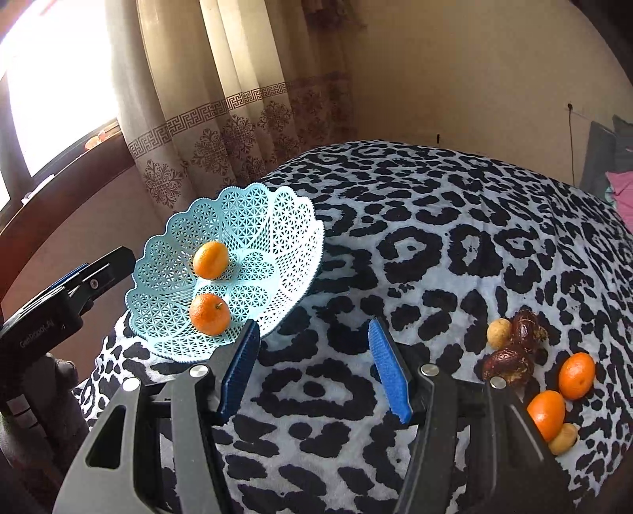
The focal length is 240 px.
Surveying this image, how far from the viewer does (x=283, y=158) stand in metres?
0.974

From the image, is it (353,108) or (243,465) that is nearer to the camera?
(243,465)

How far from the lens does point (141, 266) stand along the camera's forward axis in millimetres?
221

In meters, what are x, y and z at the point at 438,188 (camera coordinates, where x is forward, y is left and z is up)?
(0.307, -0.179, 0.104)

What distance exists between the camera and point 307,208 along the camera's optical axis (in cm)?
23.7

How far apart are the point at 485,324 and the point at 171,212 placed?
0.694 meters

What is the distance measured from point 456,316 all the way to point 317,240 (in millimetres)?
139

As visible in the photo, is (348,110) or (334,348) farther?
(348,110)

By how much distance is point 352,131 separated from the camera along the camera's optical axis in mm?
1473

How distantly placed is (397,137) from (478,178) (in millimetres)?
1325

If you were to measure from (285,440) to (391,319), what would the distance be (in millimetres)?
127

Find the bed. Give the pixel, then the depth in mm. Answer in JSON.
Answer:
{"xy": [435, 237], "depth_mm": 239}

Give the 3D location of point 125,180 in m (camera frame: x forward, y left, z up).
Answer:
(0.487, 0.512, 0.219)

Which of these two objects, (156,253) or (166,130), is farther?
(166,130)

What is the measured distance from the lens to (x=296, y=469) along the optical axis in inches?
4.67

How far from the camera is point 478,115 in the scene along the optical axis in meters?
1.009

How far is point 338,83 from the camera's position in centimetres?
122.7

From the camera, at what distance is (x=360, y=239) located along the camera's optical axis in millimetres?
264
